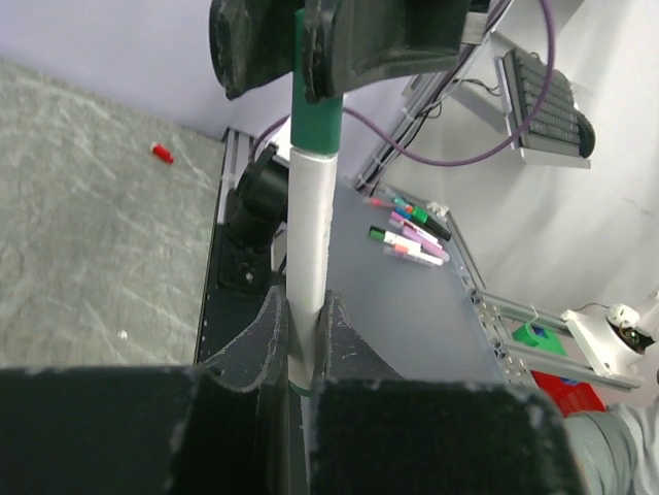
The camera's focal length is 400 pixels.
(1) Quick one: the red cap at (162, 152) or the green cap at (314, 116), which is farther out from the camera?
Solution: The red cap, it's more distant.
(2) Pixel (418, 371) and the pen at (309, 227): which is further from the camera?
Solution: It would be pixel (418, 371).
(3) Depth ordering question: pixel (625, 464) in front of pixel (636, 251) relative to the camera? (Y/N)
Solution: Y
(4) Does pixel (614, 33) lie beyond 62 cm of the camera? (Y/N)
Solution: Y
